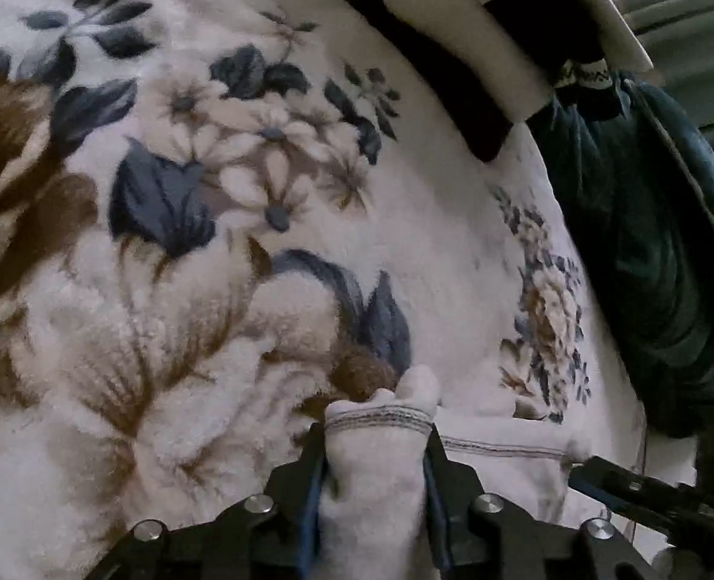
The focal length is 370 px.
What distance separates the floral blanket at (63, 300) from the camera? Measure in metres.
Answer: Somewhere near 0.090 metres.
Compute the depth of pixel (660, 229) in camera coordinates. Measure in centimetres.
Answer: It's about 34.1 centimetres away.
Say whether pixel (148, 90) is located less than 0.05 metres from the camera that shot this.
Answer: Nope.
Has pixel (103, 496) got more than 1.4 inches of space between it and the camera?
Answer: Yep.
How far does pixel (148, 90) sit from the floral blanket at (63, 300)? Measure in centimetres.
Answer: Approximately 9.1 centimetres.
